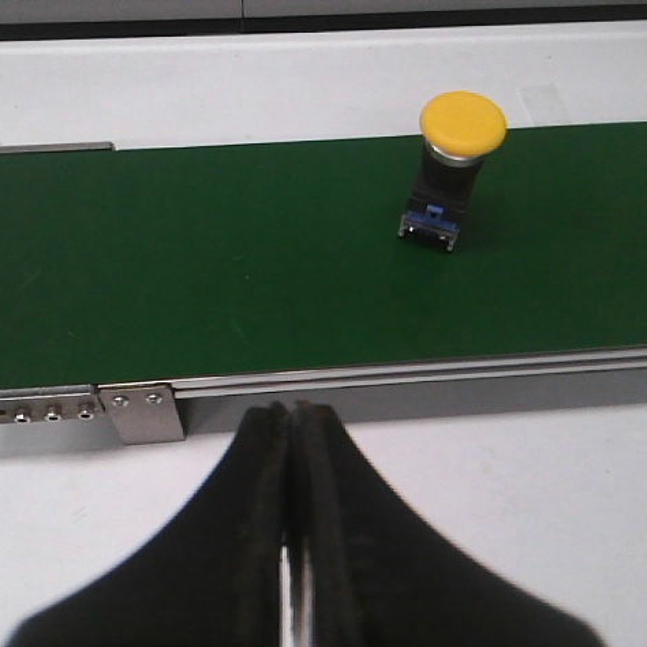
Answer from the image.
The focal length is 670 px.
Query: Looking at the yellow button located at (464, 123), how wide is it? A rough figure will do.
Result: 0.04 metres
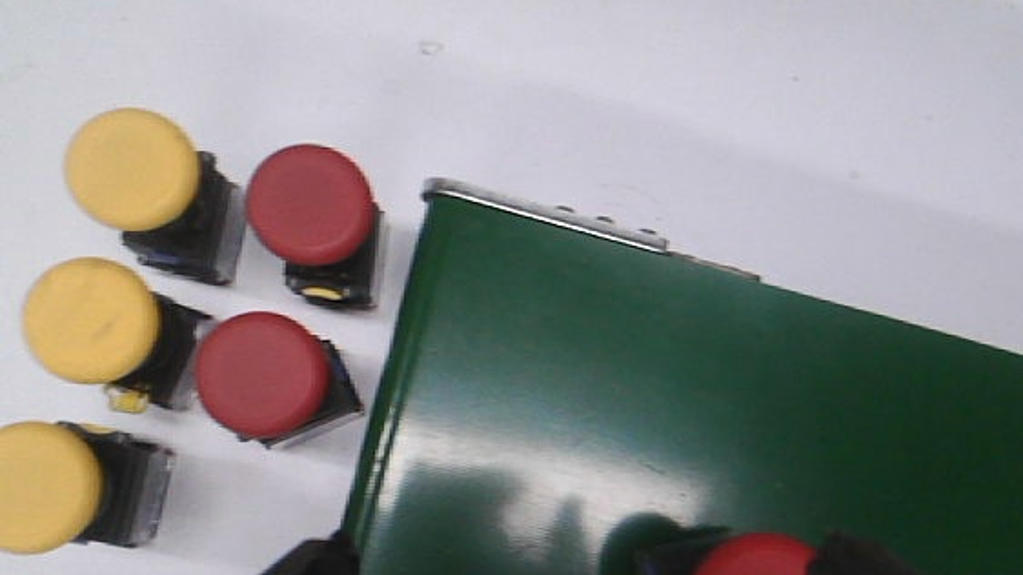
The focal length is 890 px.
Query: Looking at the red button located at (310, 195), how wide is it?
(A) 0.02 metres
(B) 0.04 metres
(C) 0.07 metres
(D) 0.12 metres
Result: B
